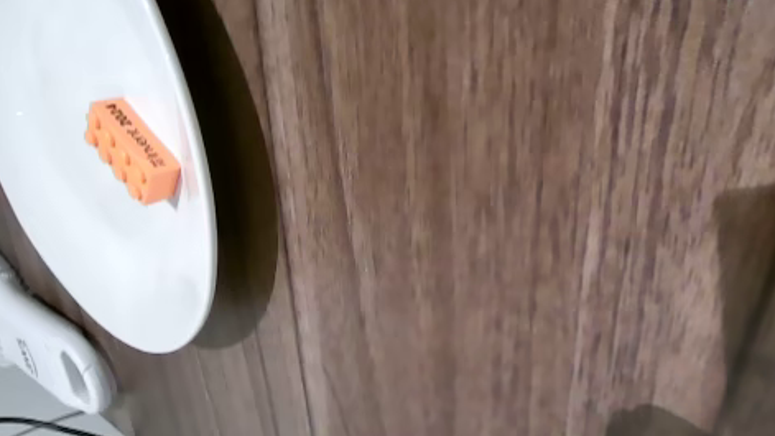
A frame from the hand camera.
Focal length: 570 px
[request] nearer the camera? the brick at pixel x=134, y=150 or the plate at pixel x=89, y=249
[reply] brick
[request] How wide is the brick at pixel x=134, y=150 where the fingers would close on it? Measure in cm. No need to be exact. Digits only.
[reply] 2
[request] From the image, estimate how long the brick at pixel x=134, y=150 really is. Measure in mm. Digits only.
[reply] 42
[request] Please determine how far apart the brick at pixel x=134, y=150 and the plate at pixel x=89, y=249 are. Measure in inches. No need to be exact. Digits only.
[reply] 4
